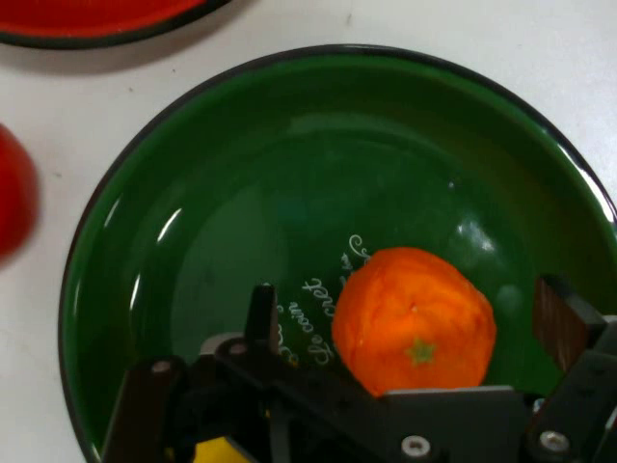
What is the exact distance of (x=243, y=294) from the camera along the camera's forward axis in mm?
241

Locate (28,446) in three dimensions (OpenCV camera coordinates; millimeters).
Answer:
(-122, 94, 255)

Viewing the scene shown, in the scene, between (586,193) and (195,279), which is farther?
(195,279)

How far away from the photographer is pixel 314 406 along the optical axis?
0.11m

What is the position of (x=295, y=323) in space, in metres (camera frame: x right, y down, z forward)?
(-0.006, 0.038, 0.240)

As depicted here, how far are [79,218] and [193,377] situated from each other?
0.15 meters

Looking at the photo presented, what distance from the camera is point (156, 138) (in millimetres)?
222

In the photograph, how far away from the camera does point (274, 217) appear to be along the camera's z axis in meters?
0.24

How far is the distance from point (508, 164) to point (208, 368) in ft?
0.47

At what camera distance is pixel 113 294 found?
237mm

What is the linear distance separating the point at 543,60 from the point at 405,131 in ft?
0.20

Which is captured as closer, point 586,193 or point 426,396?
point 426,396

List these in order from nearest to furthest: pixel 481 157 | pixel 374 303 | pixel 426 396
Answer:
pixel 426 396, pixel 374 303, pixel 481 157

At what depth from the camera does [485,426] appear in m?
0.10

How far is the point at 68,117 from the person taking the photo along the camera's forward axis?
0.25 meters

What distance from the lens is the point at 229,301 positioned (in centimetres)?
24.2

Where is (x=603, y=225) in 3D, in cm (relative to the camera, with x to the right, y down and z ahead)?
(10.3, -0.2, 20.6)

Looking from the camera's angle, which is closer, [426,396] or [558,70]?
[426,396]

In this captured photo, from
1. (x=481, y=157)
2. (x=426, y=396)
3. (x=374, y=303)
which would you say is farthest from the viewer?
(x=481, y=157)

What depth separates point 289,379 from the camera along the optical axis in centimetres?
11.8

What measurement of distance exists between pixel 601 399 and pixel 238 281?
16.0 cm

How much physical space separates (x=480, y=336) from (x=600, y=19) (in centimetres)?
13.7

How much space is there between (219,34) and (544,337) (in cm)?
17.2
